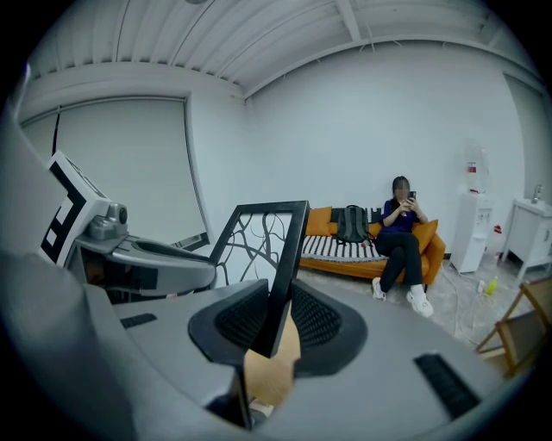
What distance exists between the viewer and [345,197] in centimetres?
147.9

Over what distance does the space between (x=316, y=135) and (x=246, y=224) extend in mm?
1729

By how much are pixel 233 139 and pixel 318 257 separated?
6.439ft

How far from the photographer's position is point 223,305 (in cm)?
6.1

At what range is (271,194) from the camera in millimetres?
2102

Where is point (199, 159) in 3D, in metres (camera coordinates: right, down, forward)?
(-1.006, -0.725, 1.386)

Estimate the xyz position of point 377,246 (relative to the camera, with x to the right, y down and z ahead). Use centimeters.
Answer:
(88.8, 26.6, 101.4)

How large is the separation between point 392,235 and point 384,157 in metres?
0.868

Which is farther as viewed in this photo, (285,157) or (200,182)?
(285,157)

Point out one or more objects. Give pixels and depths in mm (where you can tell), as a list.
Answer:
- person [398, 232]
- dark backpack [352, 225]: 1300 mm
- orange sofa [431, 245]

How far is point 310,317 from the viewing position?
0.079 meters

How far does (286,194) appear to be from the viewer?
1.940 meters

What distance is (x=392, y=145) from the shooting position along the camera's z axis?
39.89 inches

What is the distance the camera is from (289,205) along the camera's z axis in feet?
0.463

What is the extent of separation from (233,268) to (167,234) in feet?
5.622

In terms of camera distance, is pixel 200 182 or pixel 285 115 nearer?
pixel 200 182

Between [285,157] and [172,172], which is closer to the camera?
[172,172]

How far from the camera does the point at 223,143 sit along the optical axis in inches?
63.51
